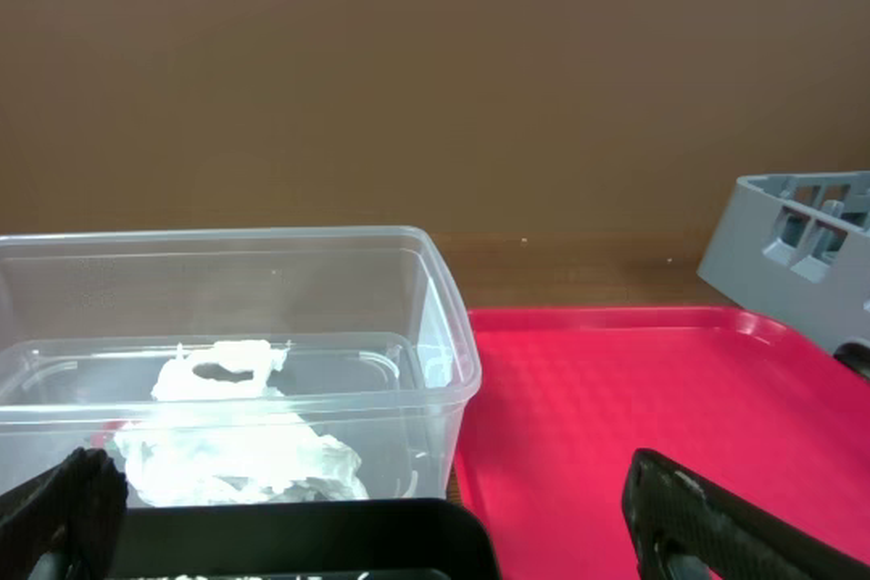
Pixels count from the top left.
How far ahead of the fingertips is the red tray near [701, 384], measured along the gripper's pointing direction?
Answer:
Approximately 9.5 in
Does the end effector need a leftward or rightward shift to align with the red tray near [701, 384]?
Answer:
Right
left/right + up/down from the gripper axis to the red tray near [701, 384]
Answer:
Right: 9.4 in and down: 6.1 in
